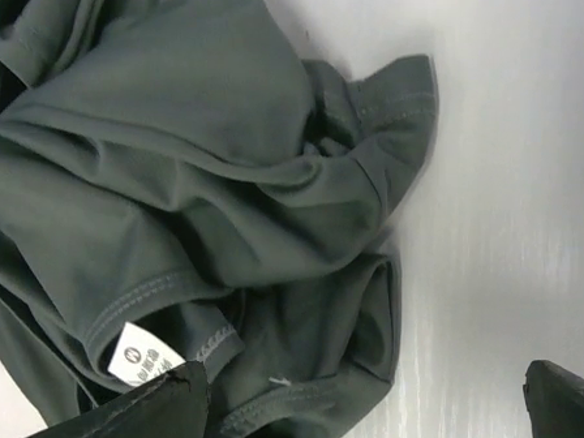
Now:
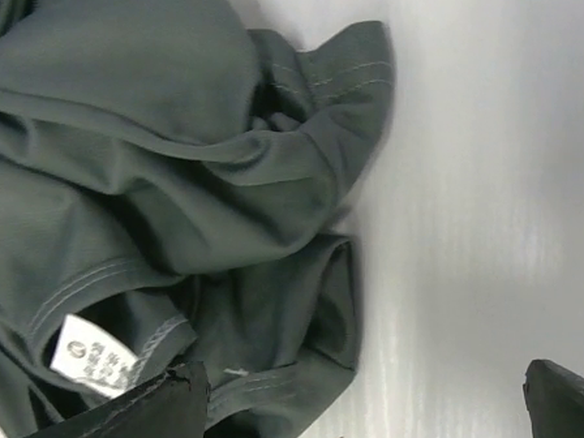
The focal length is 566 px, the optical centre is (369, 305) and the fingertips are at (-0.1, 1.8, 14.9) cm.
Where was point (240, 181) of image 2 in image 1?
[292, 203]
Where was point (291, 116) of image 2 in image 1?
[339, 141]
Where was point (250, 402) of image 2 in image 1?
[292, 410]
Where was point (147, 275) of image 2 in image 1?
[200, 287]
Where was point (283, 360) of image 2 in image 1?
[325, 371]
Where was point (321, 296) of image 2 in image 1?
[362, 312]
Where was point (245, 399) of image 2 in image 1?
[287, 407]
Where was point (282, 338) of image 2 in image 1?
[324, 350]
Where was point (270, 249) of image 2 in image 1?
[316, 266]
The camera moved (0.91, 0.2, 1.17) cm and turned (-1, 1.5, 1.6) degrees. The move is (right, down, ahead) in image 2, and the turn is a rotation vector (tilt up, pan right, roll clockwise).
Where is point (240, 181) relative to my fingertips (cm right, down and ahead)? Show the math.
Same point in image 1: (292, 203)
Lens distortion: small
Without the rotation = (292, 203) rotated by (1, -1.5, -1.6) degrees = (274, 195)
Shift in x = 274 - 240 = 34 px
Pixels from centre = 274 - 369 = -95 px
Depth = (focal length × move right - pixels from centre × move ahead) / shift = (566 × 0.91 - (-95) × 1.17) / 34 = (515.06 - (-111.15)) / 34 = 626.21 / 34 = 18.4 cm
Right of the camera = (x - centre x) × depth / focal length = (240 - 369) × 18.4 / 566 = -4.2 cm
Down from the camera = (y - centre y) × depth / focal length = (181 - 305) × 18.4 / 566 = -4.0 cm
From the fingertips = (right, down, depth) - fingertips = (-4.2, -4.0, 18.4) - (-0.1, 1.8, 14.9) = (-4.1, -5.8, 3.5) cm
Would closing now pinch that exact spot? no
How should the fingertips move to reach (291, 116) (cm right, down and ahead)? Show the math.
Same point in image 1: (339, 141)
Lens distortion: small
Without the rotation = (339, 141) rotated by (1, -1.5, -1.6) degrees = (319, 131)
Shift in x = 319 - 291 = 28 px
Pixels from centre = 319 - 369 = -50 px
Depth = (focal length × move right - pixels from centre × move ahead) / shift = (566 × 0.91 - (-50) × 1.17) / 28 = (515.06 - (-58.5)) / 28 = 573.56 / 28 = 20.5 cm
Right of the camera = (x - centre x) × depth / focal length = (291 - 369) × 20.5 / 566 = -2.8 cm
Down from the camera = (y - centre y) × depth / focal length = (116 - 305) × 20.5 / 566 = -6.8 cm
From the fingertips = (right, down, depth) - fingertips = (-2.8, -6.8, 20.5) - (-0.1, 1.8, 14.9) = (-2.7, -8.6, 5.6) cm
Would closing now pinch that exact spot? no
